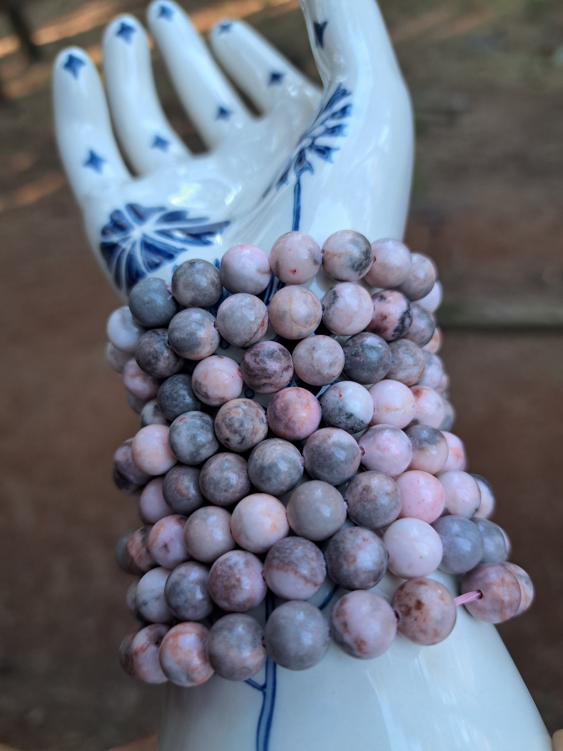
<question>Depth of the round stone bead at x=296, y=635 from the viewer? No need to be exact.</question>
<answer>Approximately 114 millimeters.</answer>
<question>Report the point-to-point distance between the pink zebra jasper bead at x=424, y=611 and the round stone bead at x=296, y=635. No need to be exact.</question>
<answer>Approximately 19 millimeters.</answer>
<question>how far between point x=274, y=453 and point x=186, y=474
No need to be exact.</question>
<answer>Approximately 16 millimeters.</answer>
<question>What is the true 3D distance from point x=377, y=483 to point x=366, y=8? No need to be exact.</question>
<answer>Approximately 93 millimeters.</answer>
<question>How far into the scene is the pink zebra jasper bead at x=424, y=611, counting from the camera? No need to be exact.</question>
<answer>Approximately 118 millimeters.</answer>
